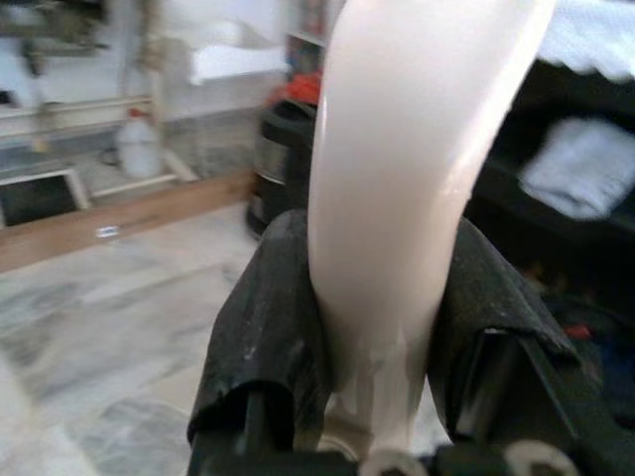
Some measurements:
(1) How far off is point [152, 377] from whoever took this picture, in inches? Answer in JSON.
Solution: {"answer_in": 34.2}
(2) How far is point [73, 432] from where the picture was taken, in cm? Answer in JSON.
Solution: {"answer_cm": 78.3}
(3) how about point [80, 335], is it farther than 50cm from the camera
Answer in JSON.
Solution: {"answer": true}
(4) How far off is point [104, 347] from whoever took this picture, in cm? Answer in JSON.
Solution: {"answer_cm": 91.1}
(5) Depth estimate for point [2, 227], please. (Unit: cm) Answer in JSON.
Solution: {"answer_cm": 109.9}
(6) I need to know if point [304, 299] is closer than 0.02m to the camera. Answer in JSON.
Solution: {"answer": false}
